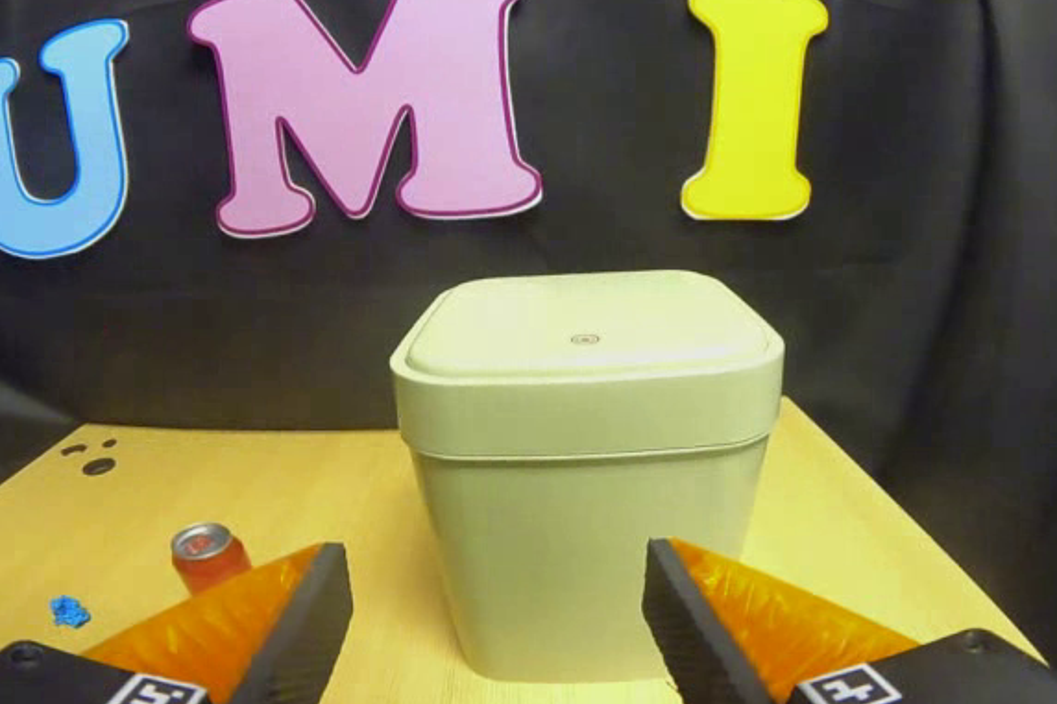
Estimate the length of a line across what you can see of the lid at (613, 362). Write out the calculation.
True size ≈ 17.3 cm
Opposite edges: (394, 373), (782, 355)
Size in pixels = √((782 - 394)² + (373 - 355)²) = 388 px
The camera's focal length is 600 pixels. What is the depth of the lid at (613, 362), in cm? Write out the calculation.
Distance from the camera = focal length × true size / size in pixels = 600 × 17.3 / 388 = 26.8 cm
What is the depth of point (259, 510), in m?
0.59
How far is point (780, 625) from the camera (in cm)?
8.9
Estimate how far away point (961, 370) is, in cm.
59.5
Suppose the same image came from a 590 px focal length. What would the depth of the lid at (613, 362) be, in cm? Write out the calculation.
Distance from the camera = focal length × true size / size in pixels = 590 × 17.3 / 388 = 26.3 cm
